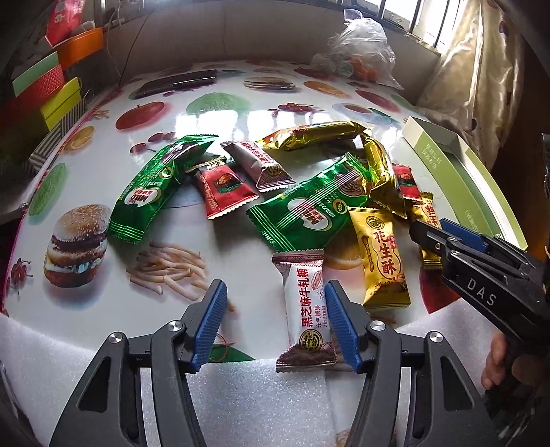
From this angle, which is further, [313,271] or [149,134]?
[149,134]

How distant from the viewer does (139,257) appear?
131 mm

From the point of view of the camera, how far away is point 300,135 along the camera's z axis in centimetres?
18.7

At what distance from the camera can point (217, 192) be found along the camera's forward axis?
0.15 metres

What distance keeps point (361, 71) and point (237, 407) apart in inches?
25.37

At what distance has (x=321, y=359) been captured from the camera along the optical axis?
0.322 feet

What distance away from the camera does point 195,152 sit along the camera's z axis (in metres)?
0.17

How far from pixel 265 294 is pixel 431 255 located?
0.14m

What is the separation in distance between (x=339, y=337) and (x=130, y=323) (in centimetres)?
12.7

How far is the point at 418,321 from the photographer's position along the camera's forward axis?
0.379 ft

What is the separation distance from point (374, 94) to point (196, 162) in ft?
1.40

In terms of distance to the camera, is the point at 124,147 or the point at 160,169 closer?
the point at 160,169

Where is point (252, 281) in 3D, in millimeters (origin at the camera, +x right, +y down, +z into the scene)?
(-13, 32, 131)

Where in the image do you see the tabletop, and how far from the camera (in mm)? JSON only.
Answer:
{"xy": [220, 103], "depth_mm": 253}

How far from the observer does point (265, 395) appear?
0.09 meters

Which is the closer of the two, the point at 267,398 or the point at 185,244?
the point at 267,398

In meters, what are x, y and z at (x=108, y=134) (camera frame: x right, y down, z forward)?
(-0.238, -0.139, 0.211)

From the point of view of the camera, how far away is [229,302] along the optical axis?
4.85 inches

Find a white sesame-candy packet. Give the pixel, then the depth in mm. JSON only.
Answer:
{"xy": [308, 309], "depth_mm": 108}
